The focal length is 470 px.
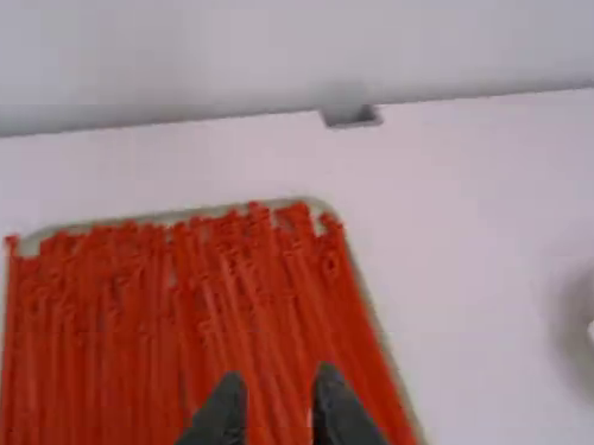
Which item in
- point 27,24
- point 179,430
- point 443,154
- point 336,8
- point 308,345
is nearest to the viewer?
point 179,430

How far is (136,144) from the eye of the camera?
43.5cm

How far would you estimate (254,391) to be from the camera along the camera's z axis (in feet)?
1.006

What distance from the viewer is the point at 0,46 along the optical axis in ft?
1.213

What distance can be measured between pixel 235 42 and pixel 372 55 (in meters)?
0.148

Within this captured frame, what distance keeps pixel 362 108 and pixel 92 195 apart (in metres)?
0.308

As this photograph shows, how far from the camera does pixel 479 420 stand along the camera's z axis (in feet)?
1.088

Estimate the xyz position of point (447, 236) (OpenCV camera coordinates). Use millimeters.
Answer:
(136, 13, 427)

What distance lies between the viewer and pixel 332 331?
34.2cm

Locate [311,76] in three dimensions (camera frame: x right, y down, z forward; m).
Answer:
(0.015, -0.153, 0.486)

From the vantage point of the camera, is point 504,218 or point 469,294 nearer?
point 469,294

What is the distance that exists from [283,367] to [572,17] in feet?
1.652

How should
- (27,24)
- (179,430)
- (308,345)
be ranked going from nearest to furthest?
(179,430) < (308,345) < (27,24)

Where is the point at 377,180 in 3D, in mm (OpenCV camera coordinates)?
(77, -40, 454)

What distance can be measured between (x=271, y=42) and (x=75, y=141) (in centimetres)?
20.7

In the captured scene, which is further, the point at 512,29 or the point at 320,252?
the point at 512,29

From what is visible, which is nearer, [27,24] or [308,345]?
[308,345]

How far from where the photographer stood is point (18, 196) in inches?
14.84

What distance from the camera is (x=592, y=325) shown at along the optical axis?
0.343 m

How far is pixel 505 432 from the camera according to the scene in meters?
0.329

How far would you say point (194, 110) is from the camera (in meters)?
0.476

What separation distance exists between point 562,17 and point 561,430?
0.434m

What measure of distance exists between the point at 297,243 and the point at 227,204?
0.069 m
